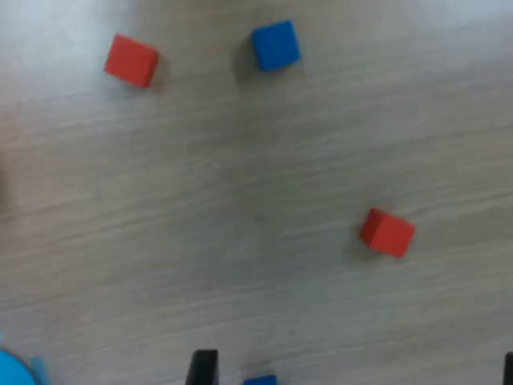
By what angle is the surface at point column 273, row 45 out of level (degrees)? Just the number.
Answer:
4
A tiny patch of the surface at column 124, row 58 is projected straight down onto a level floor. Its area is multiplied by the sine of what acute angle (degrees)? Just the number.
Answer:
89
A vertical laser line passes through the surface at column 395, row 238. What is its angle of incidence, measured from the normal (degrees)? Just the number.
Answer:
1
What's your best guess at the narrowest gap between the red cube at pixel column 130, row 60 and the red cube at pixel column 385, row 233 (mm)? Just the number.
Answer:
176
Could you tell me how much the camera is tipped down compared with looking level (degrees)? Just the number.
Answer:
79
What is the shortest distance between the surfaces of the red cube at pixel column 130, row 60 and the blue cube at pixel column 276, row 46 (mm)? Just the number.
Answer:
60
